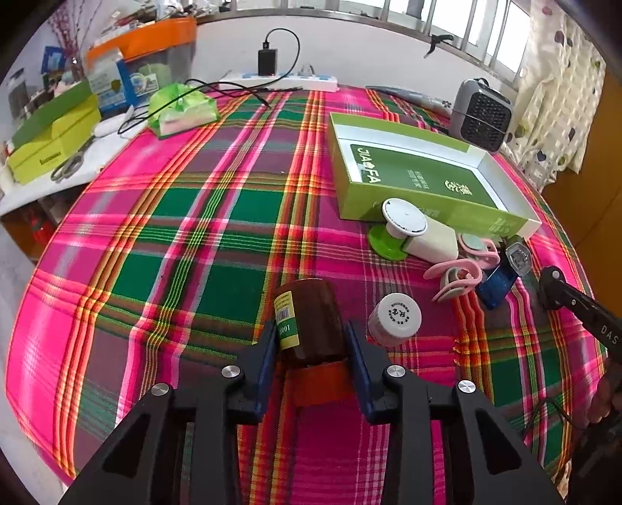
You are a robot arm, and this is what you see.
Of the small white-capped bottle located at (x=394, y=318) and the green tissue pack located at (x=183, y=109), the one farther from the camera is the green tissue pack.
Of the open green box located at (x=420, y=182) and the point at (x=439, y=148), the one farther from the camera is the point at (x=439, y=148).
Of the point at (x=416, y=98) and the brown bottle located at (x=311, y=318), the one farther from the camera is the point at (x=416, y=98).
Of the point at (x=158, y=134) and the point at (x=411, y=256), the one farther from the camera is the point at (x=158, y=134).
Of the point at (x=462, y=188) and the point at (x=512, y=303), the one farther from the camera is the point at (x=462, y=188).
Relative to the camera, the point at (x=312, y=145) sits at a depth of 24.7 centimetres.
